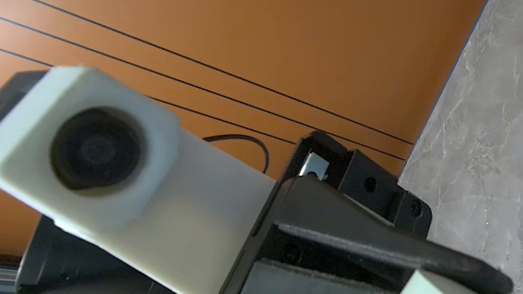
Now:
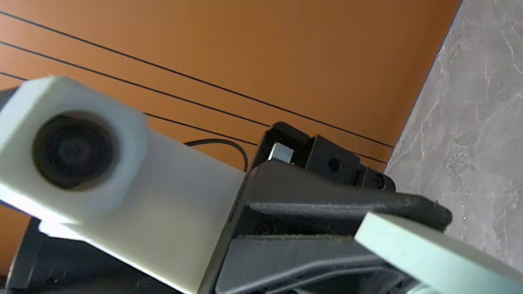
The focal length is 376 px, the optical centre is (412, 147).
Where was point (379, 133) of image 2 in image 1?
[398, 129]
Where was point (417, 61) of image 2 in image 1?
[441, 56]
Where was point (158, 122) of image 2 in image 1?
[177, 111]
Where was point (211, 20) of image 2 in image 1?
[232, 9]
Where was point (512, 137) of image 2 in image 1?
out of view
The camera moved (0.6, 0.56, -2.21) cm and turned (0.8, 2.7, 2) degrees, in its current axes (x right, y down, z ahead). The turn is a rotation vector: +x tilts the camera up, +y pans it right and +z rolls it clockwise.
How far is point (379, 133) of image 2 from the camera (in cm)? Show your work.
Same point in image 1: (398, 129)
Lens distortion: small
Corrected for the turn = (398, 129) rotated by (-0.8, -2.7, -2) degrees = (380, 135)
Shift in y = 135 - 133 = 2 px, too small to triangulate
Estimated depth ~ 73.3 cm
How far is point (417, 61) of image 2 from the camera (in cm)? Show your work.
Same point in image 1: (441, 56)
Lens distortion: small, but non-square pixels can throw off triangulation
Estimated depth ~ 70.4 cm
